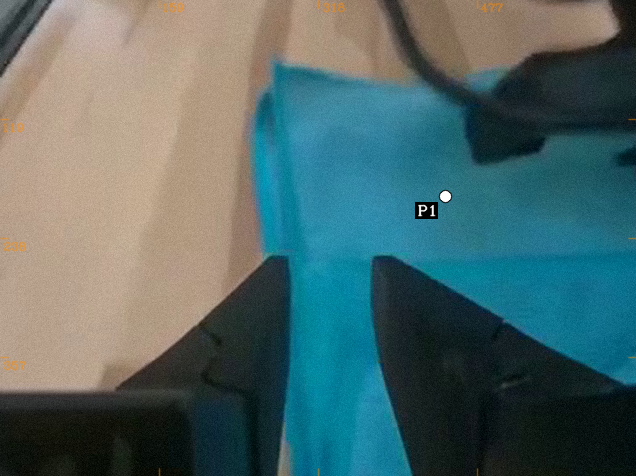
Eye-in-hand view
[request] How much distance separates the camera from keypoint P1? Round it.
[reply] Approx. 0.20 m
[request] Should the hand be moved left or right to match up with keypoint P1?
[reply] Right
